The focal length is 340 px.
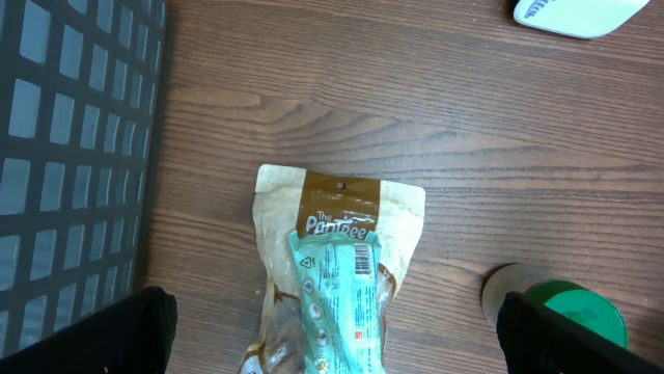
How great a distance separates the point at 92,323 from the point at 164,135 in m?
0.284

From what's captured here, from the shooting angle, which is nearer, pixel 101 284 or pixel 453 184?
pixel 101 284

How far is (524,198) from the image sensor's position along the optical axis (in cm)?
31.2

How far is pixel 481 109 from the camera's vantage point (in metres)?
0.314

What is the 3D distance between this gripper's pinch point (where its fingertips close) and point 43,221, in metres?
0.168

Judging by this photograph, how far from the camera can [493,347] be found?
311 mm

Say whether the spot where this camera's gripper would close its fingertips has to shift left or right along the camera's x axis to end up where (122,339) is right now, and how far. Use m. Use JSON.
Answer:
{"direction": "left", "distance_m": 0.047}

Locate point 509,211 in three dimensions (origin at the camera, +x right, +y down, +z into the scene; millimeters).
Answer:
(164, 22, 312)

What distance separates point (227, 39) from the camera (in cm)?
32.0

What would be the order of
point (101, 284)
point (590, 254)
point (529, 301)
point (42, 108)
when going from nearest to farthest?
1. point (529, 301)
2. point (42, 108)
3. point (101, 284)
4. point (590, 254)

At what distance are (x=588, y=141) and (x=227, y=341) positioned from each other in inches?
15.20

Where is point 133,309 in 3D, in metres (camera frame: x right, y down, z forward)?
(-0.048, 0.029, 0.080)

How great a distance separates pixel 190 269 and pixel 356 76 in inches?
9.44

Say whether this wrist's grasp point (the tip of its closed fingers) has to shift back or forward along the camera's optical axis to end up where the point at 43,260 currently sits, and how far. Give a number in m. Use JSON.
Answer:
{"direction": "forward", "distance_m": 0.080}

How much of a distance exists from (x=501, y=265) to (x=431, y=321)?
0.274 ft

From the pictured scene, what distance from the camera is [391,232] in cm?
29.8

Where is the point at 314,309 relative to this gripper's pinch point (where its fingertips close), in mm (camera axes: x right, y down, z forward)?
(-13, 55, 152)

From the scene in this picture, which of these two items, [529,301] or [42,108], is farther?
[42,108]

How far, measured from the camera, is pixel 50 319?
0.606 feet

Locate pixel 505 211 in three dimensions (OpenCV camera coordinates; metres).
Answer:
(0.160, 0.022, 0.312)

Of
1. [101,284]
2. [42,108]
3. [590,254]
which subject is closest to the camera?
[42,108]

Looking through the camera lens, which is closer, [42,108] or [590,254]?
[42,108]

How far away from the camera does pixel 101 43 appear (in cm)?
19.9

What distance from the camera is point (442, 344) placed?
0.312 meters

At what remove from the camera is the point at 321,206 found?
291 millimetres

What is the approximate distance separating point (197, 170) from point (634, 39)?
0.427 metres

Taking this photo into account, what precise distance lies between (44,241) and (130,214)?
0.278ft
